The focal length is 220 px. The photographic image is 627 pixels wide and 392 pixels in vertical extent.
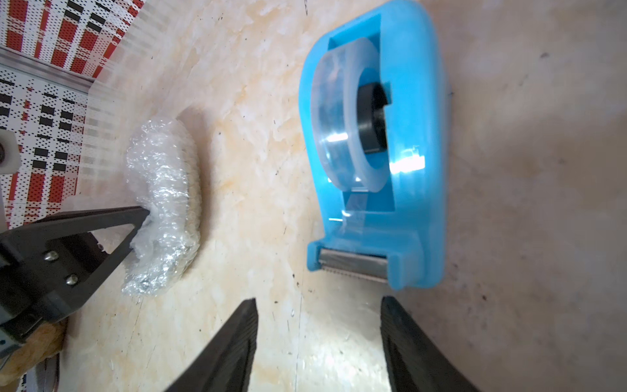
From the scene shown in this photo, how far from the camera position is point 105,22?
50.1 centimetres

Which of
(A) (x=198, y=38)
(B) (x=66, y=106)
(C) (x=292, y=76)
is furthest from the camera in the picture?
(B) (x=66, y=106)

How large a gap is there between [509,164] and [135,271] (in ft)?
0.890

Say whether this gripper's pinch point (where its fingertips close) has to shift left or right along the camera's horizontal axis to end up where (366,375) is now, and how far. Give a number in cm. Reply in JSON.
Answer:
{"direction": "right", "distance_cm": 2.5}

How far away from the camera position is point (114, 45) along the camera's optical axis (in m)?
0.562

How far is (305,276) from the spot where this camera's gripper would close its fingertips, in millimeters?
42

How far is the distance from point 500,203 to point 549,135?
0.091 feet

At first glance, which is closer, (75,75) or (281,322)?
(281,322)

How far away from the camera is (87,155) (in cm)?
56.8

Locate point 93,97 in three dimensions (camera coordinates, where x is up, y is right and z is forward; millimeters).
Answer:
(247, -613, 608)

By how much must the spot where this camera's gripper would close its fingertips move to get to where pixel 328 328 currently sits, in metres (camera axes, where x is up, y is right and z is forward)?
(-0.020, 0.008, 0.028)

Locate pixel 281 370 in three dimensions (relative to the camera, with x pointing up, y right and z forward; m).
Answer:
(-0.104, -0.020, 0.138)

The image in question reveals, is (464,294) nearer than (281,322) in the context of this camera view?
Yes

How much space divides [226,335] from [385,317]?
0.064 metres

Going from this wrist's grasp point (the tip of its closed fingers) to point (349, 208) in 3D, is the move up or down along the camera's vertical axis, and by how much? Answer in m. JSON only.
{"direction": "up", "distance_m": 0.045}

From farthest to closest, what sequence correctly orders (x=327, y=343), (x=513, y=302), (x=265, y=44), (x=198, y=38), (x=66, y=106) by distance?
(x=66, y=106)
(x=198, y=38)
(x=265, y=44)
(x=327, y=343)
(x=513, y=302)

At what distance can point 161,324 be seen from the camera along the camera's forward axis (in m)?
0.233

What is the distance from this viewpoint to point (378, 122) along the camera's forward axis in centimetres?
7.7

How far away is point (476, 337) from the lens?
0.087 meters

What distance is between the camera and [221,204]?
194 mm

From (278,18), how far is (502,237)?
0.671ft

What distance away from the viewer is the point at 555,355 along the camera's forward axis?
2.94 inches

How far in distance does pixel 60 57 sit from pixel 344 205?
89.9 cm

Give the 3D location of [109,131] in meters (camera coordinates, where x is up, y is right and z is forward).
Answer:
(0.120, -0.426, 0.456)

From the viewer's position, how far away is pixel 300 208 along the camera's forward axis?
0.144 metres

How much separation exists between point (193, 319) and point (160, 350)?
0.240 feet

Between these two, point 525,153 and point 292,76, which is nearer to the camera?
point 525,153
